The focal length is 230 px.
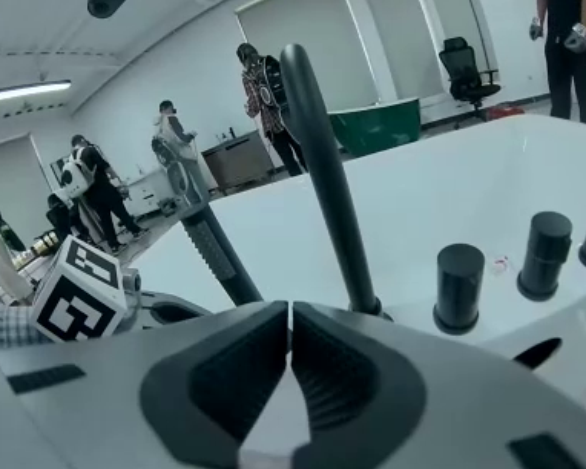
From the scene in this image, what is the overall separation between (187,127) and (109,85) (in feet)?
6.12

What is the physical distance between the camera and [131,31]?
6.730ft

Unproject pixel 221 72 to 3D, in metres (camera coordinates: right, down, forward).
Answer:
(-1.050, -2.307, 2.722)

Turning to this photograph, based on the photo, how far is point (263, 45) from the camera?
8.325ft

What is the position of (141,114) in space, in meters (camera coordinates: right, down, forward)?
(-2.615, -1.958, 3.145)

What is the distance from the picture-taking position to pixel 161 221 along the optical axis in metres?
3.38

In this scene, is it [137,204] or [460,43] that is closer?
[460,43]

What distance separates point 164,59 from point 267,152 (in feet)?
7.48

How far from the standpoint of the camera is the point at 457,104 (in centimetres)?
247.2

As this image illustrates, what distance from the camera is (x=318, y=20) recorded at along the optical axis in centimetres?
227.8

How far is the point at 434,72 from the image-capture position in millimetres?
2407

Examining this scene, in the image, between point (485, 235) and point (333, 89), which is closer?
point (485, 235)

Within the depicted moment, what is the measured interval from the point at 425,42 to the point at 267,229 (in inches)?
134.66

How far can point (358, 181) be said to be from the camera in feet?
2.64

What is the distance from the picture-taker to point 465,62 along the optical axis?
199.3 centimetres

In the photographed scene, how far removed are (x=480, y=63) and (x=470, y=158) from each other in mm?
3269

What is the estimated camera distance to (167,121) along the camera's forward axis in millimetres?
2389

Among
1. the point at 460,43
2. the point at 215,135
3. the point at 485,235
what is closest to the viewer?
the point at 485,235

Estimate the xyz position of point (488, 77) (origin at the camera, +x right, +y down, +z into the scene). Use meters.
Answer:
(2.692, -1.965, 2.084)

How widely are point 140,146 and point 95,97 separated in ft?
4.67

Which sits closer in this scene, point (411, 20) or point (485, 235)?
point (485, 235)

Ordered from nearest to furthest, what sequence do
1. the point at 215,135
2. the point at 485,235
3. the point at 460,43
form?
the point at 485,235 → the point at 460,43 → the point at 215,135

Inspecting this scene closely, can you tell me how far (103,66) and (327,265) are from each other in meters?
4.22
